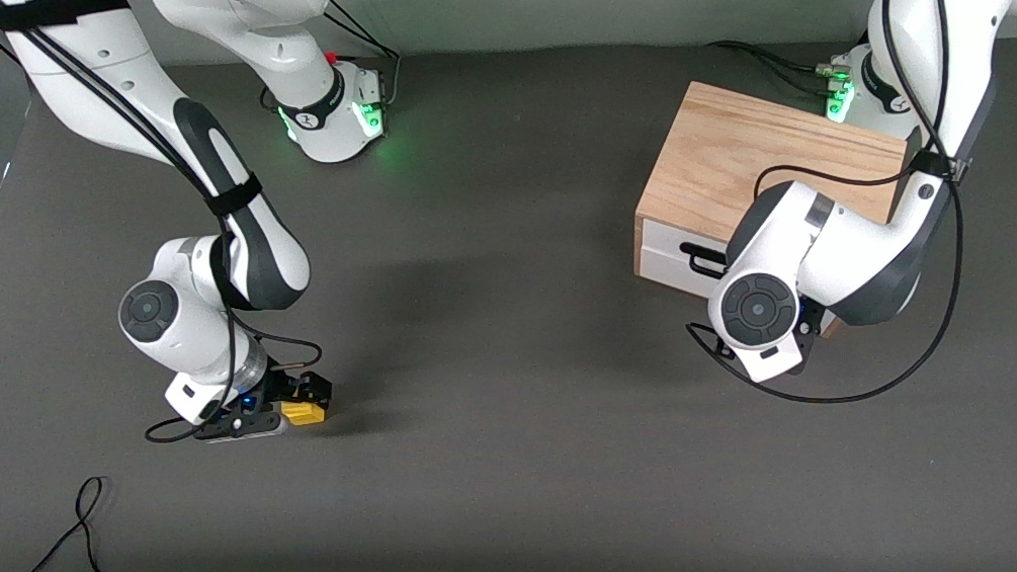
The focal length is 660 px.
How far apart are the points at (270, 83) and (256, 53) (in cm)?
6.7
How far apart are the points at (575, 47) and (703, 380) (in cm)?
73.6
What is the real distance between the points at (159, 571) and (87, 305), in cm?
51.3
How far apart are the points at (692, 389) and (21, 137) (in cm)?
142.1
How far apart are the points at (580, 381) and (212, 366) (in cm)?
53.5
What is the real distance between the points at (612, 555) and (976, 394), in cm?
63.2
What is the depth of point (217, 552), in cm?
101.6
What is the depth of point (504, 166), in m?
1.24
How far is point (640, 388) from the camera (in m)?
1.09
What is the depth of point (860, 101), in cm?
116.4
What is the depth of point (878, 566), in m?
0.97
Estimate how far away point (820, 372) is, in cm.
107.8
